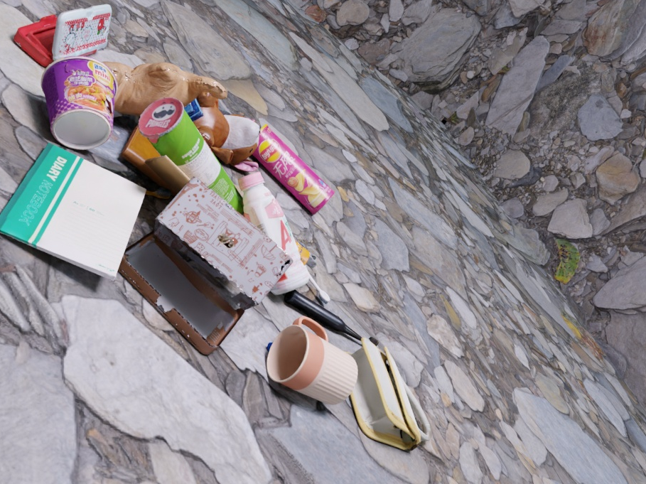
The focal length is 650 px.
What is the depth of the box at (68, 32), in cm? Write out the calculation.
Edge pixels: (14, 41), (111, 15)
True size parallel to the image plane ~ 17.2 cm
Size in the image = sqrt((111 - 14)**2 + (41 - 15)**2) = 100 px
Distance from the camera = focal length * true size / size in the image = 650 * 17.2 / 100 = 111.8 cm
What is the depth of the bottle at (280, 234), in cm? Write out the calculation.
Edge pixels: (251, 173), (293, 290)
True size parallel to the image plane ~ 20.1 cm
Size in the image = sqrt((293 - 251)**2 + (290 - 173)**2) = 124 px
Distance from the camera = focal length * true size / size in the image = 650 * 20.1 / 124 = 105.4 cm
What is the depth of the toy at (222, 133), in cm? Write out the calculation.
Edge pixels: (197, 98), (258, 137)
True size parallel to the image plane ~ 13.9 cm
Size in the image = sqrt((258 - 197)**2 + (137 - 98)**2) = 72 px
Distance from the camera = focal length * true size / size in the image = 650 * 13.9 / 72 = 125.5 cm
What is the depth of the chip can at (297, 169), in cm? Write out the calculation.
Edge pixels: (258, 137), (324, 205)
True size parallel to the image plane ~ 20.3 cm
Size in the image = sqrt((324 - 258)**2 + (205 - 137)**2) = 95 px
Distance from the camera = focal length * true size / size in the image = 650 * 20.3 / 95 = 138.9 cm
